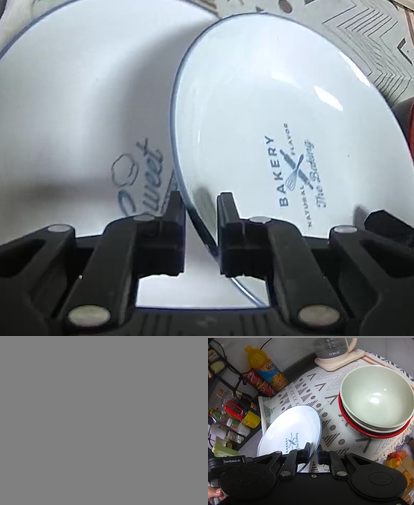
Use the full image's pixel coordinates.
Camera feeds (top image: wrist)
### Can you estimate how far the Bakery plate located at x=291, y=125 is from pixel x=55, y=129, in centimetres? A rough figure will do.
Roughly 12 cm.

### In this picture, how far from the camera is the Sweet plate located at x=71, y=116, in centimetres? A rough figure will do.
About 17 cm.

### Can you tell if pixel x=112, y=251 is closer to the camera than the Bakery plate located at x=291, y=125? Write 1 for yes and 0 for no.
1

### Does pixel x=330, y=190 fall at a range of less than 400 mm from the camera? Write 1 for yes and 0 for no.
1

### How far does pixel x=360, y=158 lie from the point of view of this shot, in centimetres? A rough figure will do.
It's 23 cm away.

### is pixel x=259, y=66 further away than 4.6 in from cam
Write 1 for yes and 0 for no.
1

